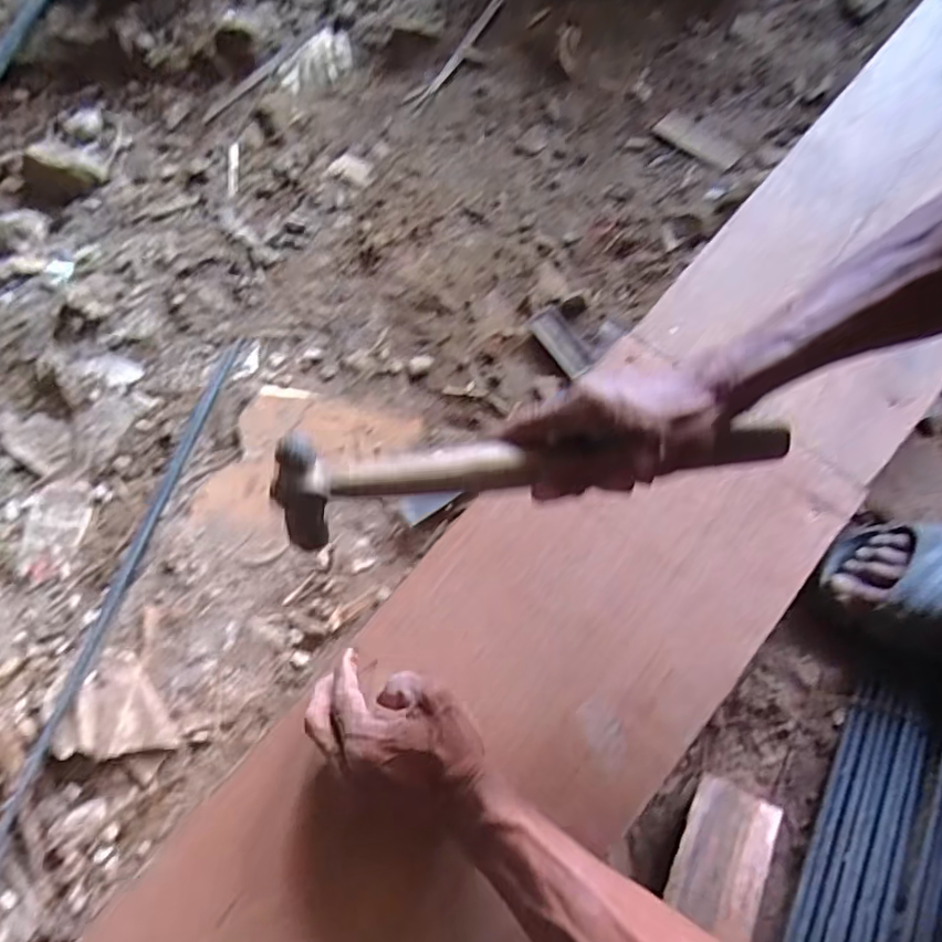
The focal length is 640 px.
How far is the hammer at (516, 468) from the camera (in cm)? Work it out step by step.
Opposite edges: (275, 471), (783, 458)
Actual span across the view ≈ 31.4 cm
Span in pixels = √((783 - 275)² + (471 - 458)²) = 508 px
Distance from the camera = focal length · actual span / span in pixels = 640 · 31.4 / 508 = 39.6 cm
